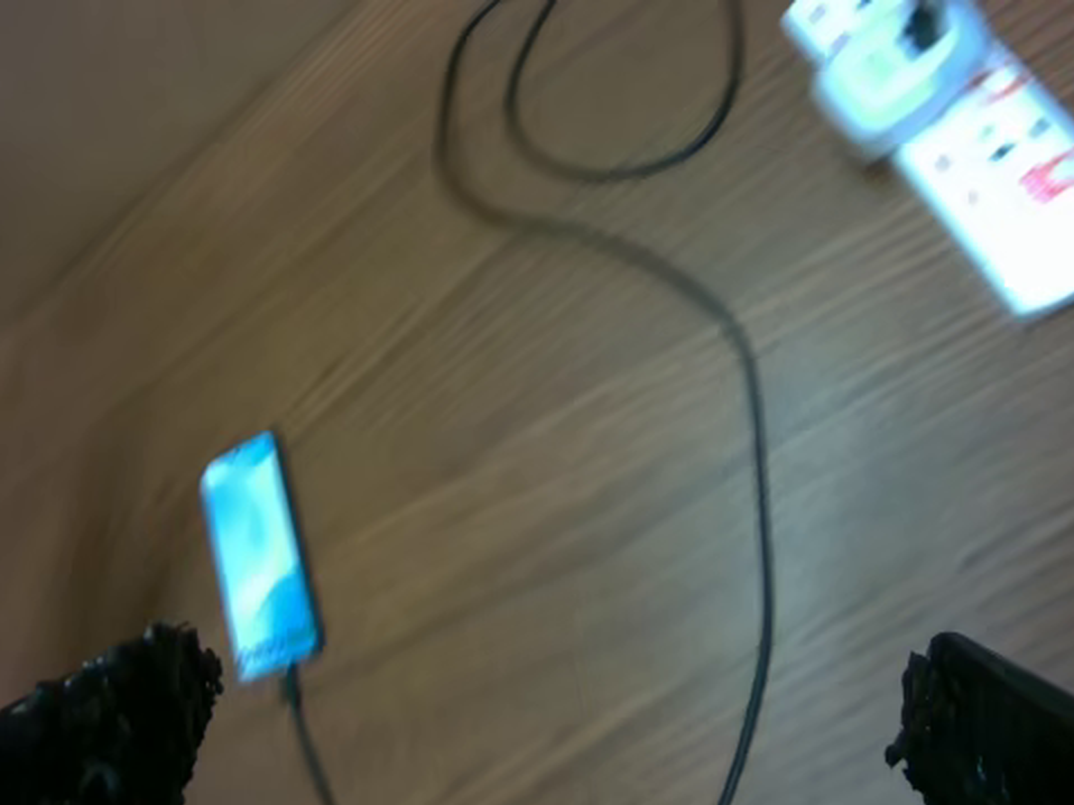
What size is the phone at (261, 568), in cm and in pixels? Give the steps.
Actual span ≈ 16.0 cm
Opposite edges: (237, 446), (282, 668)
Span in the image = √((282 - 237)² + (668 - 446)²) = 227 px
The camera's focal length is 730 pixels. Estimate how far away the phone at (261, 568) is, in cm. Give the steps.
Distance = focal length × actual span / span in the image = 730 × 16.0 / 227 = 51.5 cm
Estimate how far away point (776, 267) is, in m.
0.392
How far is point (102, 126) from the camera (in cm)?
56.7
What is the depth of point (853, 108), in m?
0.338
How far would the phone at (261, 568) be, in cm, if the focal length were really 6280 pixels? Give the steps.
Distance = focal length × actual span / span in the image = 6280 × 16.0 / 227 = 442.6 cm
